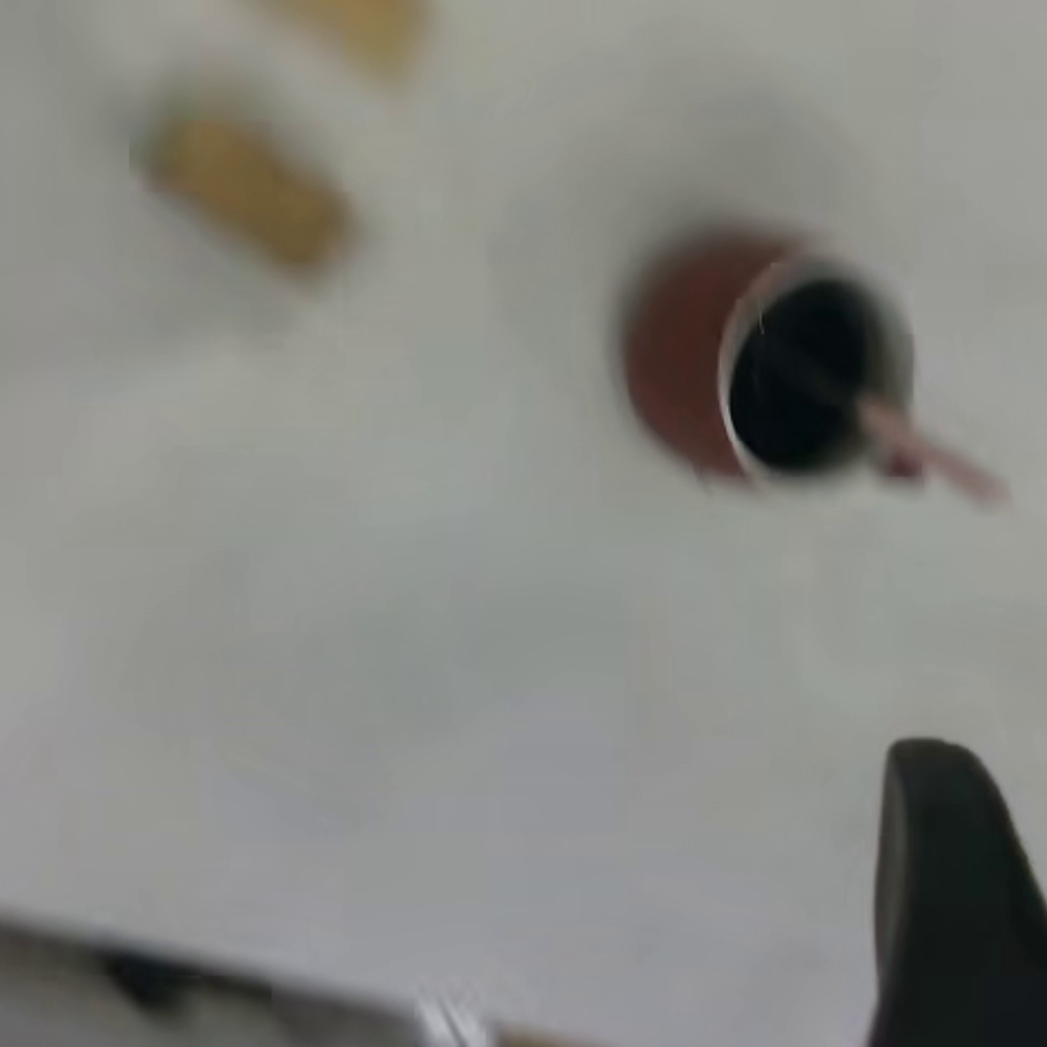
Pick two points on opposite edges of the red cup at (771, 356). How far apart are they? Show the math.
Actual span ~ 11.3 cm
Edges: (624, 356), (909, 356)
Span in pixels = 909 - 624 = 285 px
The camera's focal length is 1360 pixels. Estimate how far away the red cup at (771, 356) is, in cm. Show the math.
Depth = focal length * actual span / span in pixels = 1360 * 11.3 / 285 = 53.9 cm
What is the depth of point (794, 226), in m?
0.58
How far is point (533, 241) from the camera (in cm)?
53.6
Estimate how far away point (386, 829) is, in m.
0.56
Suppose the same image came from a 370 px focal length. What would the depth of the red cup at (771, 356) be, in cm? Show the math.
Depth = focal length * actual span / span in pixels = 370 * 11.3 / 285 = 14.7 cm
